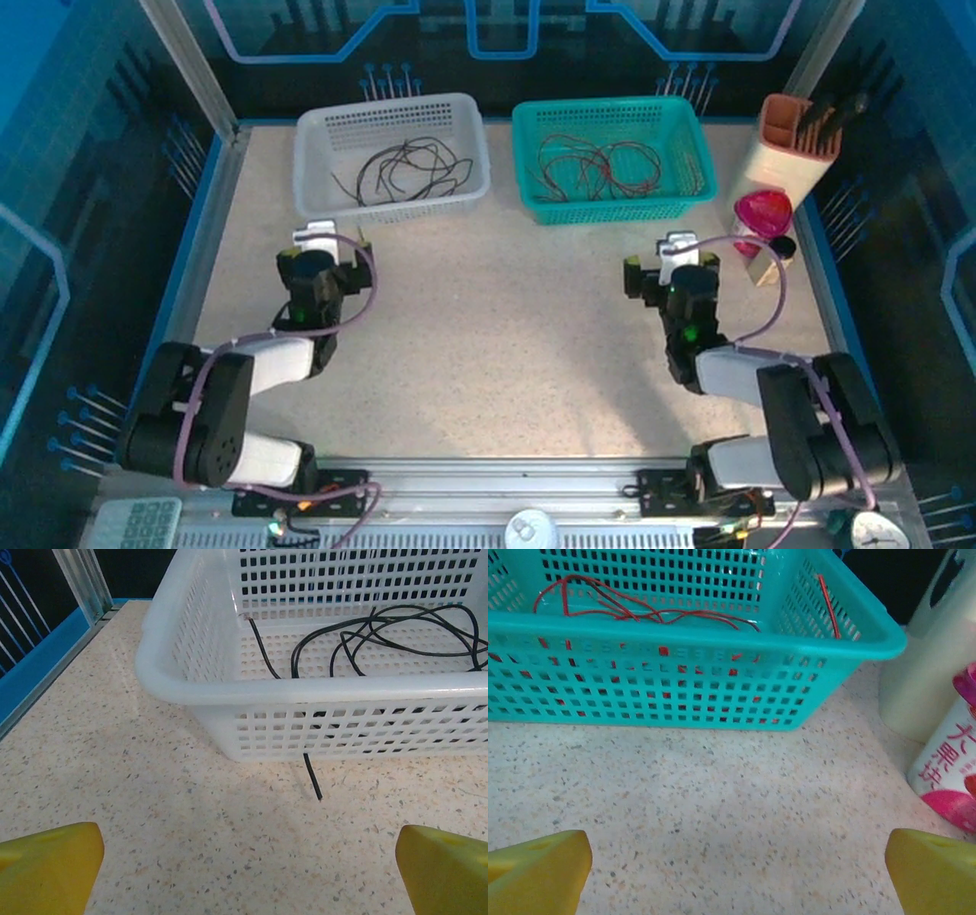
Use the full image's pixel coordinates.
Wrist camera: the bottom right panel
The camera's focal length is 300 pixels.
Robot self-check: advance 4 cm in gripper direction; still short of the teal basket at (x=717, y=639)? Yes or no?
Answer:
Yes
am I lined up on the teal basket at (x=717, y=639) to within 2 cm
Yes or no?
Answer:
No
